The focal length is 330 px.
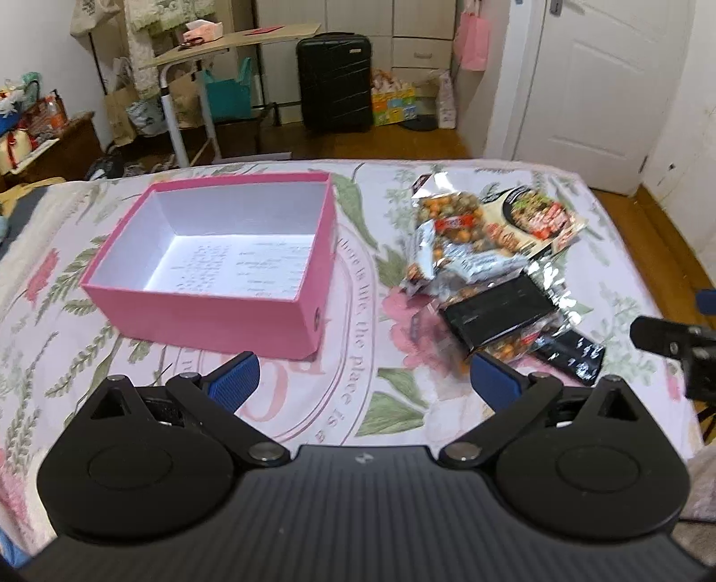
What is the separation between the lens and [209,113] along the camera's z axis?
122.8 cm

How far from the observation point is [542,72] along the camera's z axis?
1.03 metres

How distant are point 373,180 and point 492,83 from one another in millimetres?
1031

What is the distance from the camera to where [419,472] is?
0.05 metres

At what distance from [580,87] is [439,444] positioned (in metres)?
1.51

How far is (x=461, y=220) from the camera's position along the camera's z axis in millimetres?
436

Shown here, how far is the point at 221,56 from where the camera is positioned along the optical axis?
1469mm

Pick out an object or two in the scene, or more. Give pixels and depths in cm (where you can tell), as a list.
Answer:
- bed (54,251)
- pink box (215,260): 46.1 cm
- printed pouch (537,220): 43.9 cm

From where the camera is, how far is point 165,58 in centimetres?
78.1

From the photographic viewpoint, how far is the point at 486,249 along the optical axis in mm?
405

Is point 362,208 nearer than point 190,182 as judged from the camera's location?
No

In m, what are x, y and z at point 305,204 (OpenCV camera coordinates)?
(-0.076, -0.098, 0.444)

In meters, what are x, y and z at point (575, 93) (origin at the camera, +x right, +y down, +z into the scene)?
(0.924, -0.792, 1.065)

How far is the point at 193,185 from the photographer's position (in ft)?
1.39

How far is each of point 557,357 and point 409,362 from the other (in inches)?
6.93

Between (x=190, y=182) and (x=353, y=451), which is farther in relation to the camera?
(x=190, y=182)

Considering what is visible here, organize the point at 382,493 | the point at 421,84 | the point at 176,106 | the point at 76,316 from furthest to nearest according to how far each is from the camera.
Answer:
1. the point at 421,84
2. the point at 176,106
3. the point at 76,316
4. the point at 382,493

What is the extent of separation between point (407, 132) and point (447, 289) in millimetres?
1543
